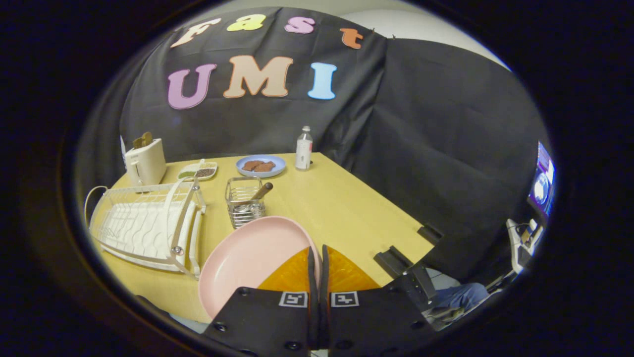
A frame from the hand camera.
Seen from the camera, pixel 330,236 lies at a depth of 36.3 centimetres.
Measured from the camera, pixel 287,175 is 63.4 centimetres away.
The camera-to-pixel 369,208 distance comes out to 47.7 centimetres.
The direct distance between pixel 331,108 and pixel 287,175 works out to 58.7 centimetres.
